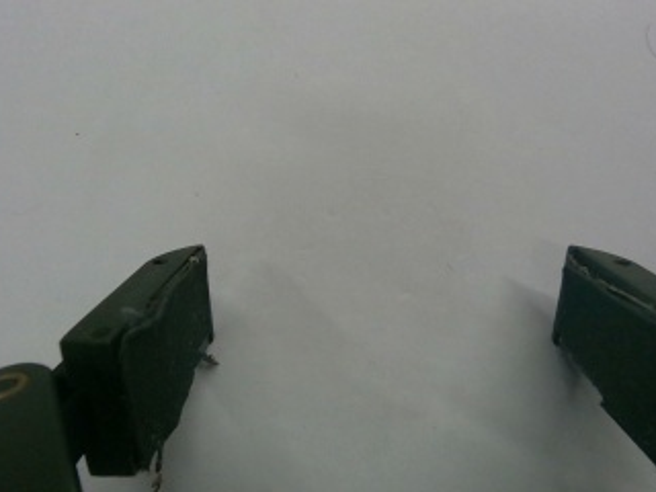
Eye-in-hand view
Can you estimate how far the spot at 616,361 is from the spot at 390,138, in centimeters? 8.5 centimeters
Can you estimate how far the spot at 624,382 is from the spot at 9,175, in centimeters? 15.8 centimeters
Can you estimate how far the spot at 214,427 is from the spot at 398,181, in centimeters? 7.9 centimeters
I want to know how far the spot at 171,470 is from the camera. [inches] 3.8 inches
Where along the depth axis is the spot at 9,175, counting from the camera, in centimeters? 13.0 centimeters
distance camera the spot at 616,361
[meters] 0.072 meters
